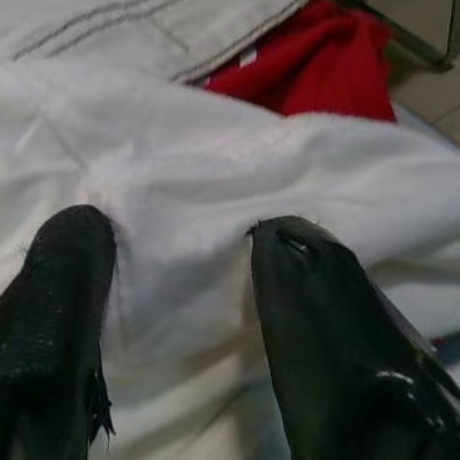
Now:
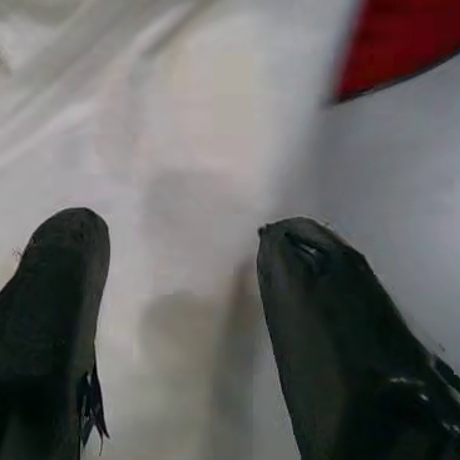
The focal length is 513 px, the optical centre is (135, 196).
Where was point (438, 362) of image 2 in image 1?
on the gripper
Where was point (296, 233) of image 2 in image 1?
on the gripper
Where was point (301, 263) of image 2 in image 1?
on the gripper
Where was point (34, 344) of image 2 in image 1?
on the gripper
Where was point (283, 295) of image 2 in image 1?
on the gripper
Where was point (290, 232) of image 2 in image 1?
on the gripper
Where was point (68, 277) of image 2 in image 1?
on the gripper
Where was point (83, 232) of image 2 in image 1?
on the gripper
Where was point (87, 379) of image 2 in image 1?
on the gripper
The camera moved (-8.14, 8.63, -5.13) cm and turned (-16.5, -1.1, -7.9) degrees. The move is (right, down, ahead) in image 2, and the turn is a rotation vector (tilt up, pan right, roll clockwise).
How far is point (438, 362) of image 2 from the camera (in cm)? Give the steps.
Match in image 1: it moves with the camera, so can't triangulate
Depth: about 6.3 cm
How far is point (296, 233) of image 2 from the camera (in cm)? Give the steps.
Match in image 1: it moves with the camera, so can't triangulate
Depth: about 8.7 cm
